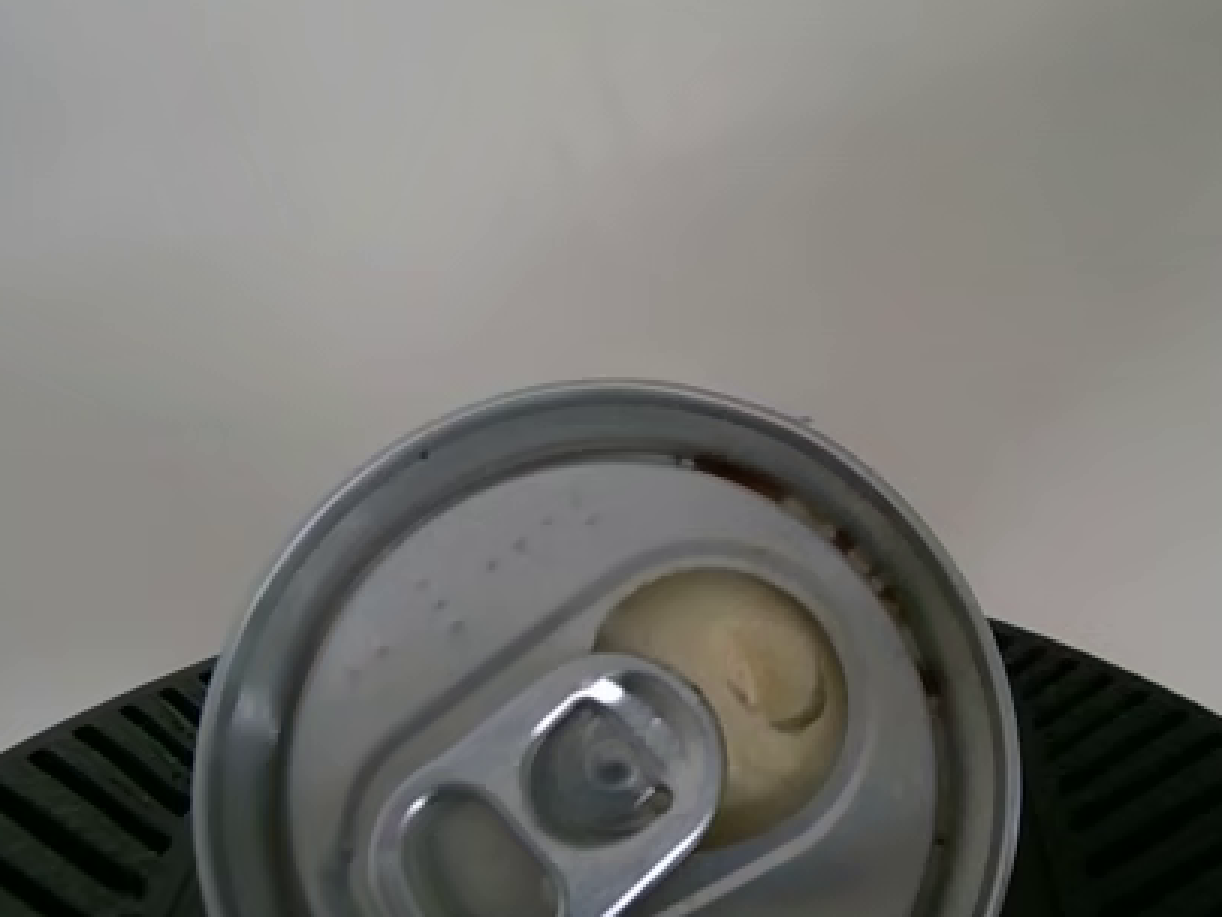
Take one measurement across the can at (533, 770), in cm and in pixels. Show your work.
True span ≈ 6.0 cm
Endpoints: (217, 671), (994, 916)
Apparent span = √((994 − 217)² + (916 − 671)²) = 815 px
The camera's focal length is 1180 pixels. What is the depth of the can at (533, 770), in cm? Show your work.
Depth = focal length × true span ÷ apparent span = 1180 × 6.0 ÷ 815 = 8.7 cm
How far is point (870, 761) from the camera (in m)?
0.089
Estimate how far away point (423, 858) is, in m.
0.085
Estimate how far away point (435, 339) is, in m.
0.264
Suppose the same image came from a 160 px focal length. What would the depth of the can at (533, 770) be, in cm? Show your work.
Depth = focal length × true span ÷ apparent span = 160 × 6.0 ÷ 815 = 1.2 cm
